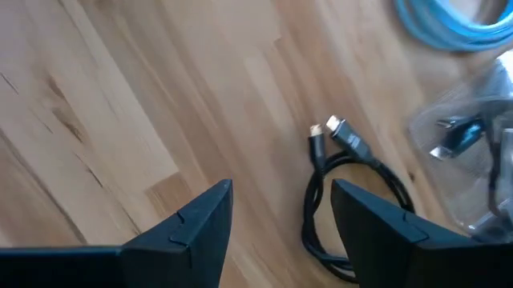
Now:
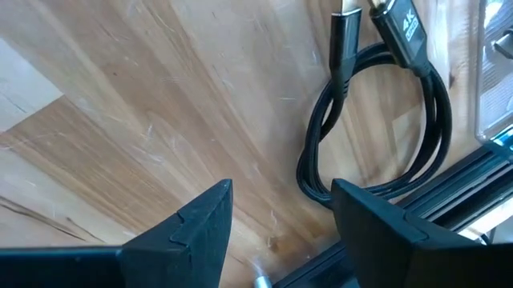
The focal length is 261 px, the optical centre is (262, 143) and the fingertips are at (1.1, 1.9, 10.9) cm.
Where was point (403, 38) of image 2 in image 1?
[351, 146]
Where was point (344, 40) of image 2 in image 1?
[315, 147]
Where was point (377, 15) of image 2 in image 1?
[332, 135]
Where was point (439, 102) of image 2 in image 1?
[398, 186]
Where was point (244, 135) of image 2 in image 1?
[267, 205]
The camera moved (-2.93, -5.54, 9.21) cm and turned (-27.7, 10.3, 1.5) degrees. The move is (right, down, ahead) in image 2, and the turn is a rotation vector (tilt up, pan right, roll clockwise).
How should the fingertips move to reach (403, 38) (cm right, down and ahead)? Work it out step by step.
Same point in image 1: (351, 146)
Lens distortion: small
Corrected for the turn = (351, 146) rotated by (27.7, -10.3, -1.5) degrees = (306, 11)
Parallax in x = 306 - 403 = -97 px
Pixels from centre = 306 - 262 = 44 px
Depth = (focal length * move right - pixels from centre * move ahead) / parallax = (261 * (-2.93) - 44 * 9.21) / (-97) = (-764.73 - 405.24) / (-97) = -1169.97 / (-97) = 12.1 cm
Right of the camera = (x - centre x) * depth / focal length = (403 - 262) * 12.1 / 261 = 6.5 cm
Down from the camera = (y - centre y) * depth / focal length = (38 - 143) * 12.1 / 261 = -4.9 cm
From the fingertips = (right, down, depth) - fingertips = (6.5, -4.9, 12.1) - (1.1, 1.9, 10.9) = (5.4, -6.8, 1.2) cm
Is that point where the fingertips would close? no
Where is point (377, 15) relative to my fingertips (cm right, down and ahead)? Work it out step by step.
Same point in image 1: (332, 135)
Lens distortion: small
Corrected for the turn = (332, 135) rotated by (27.7, -10.3, -1.5) degrees = (287, -3)
Parallax in x = 287 - 377 = -90 px
Pixels from centre = 287 - 262 = 25 px
Depth = (focal length * move right - pixels from centre * move ahead) / parallax = (261 * (-2.93) - 25 * 9.21) / (-90) = (-764.73 - 230.25) / (-90) = -994.98 / (-90) = 11.1 cm
Right of the camera = (x - centre x) * depth / focal length = (377 - 262) * 11.1 / 261 = 4.9 cm
Down from the camera = (y - centre y) * depth / focal length = (15 - 143) * 11.1 / 261 = -5.4 cm
From the fingertips = (right, down, depth) - fingertips = (4.9, -5.4, 11.1) - (1.1, 1.9, 10.9) = (3.8, -7.3, 0.2) cm
Is that point where the fingertips would close? no
